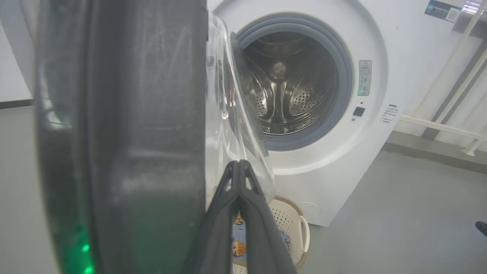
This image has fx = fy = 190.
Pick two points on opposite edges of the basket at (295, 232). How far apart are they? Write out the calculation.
True span ≈ 17.8 cm
Endpoints: (280, 197), (306, 256)
Span in the image = √((306 − 280)² + (256 − 197)²) = 64 px
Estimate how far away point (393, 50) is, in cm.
36.1
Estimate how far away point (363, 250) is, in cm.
61.7
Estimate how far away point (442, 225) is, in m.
0.750
